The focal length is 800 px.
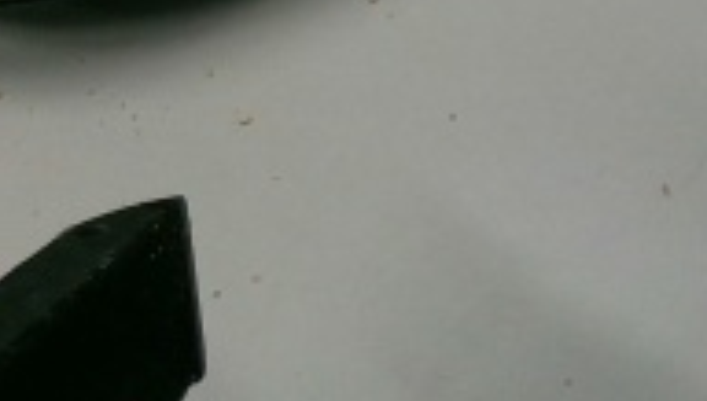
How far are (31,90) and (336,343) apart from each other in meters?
0.109

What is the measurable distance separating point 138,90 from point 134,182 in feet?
0.086

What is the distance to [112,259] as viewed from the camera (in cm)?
8.0

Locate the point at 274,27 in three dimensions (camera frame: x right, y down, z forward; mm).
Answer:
(-17, -39, 186)

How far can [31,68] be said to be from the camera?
20.7 cm

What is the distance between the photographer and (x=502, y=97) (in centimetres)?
15.1

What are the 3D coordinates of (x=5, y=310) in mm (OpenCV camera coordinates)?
(-28, 9, 73)

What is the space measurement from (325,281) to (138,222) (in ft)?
0.198

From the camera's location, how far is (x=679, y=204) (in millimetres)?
126

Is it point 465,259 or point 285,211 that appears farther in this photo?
point 285,211

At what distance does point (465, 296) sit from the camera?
0.132 m

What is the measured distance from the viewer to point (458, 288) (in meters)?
0.133

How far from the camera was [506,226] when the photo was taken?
13.6 centimetres

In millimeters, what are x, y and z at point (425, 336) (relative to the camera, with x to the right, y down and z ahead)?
(12, 22, 131)

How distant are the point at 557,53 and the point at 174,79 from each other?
0.086 meters

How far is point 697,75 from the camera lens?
138mm

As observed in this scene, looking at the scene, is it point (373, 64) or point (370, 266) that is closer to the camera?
point (370, 266)

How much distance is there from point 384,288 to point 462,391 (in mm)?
24

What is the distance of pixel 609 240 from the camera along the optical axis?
12.7cm
